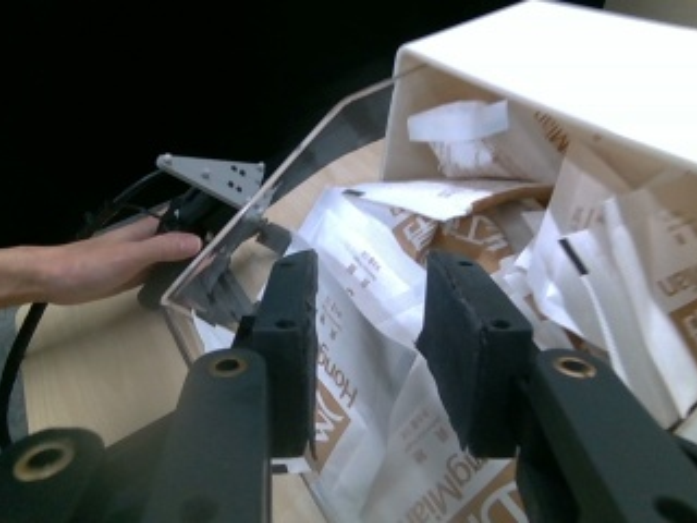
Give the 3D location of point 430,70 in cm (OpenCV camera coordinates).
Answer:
(2.8, -6.7, 16.7)

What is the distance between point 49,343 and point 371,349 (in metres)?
0.403

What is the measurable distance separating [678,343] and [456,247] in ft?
0.204

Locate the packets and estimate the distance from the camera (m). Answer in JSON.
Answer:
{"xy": [634, 271], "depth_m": 0.114}

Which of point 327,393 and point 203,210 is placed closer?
point 327,393

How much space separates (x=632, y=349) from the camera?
0.361ft

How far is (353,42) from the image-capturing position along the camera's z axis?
2.428ft

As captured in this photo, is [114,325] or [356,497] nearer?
[356,497]

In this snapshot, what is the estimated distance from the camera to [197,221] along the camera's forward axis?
1.174ft

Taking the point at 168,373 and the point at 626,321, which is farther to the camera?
the point at 168,373

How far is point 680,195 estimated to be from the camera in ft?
0.434

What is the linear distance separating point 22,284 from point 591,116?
1.257ft

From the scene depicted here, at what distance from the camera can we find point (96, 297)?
0.366m

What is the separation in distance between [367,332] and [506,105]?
7.7 cm

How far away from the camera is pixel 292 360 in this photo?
0.074 metres

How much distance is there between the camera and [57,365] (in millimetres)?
402

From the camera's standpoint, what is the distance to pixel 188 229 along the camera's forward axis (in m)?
0.360

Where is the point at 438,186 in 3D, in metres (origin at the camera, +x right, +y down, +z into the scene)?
(0.030, -0.025, 0.157)
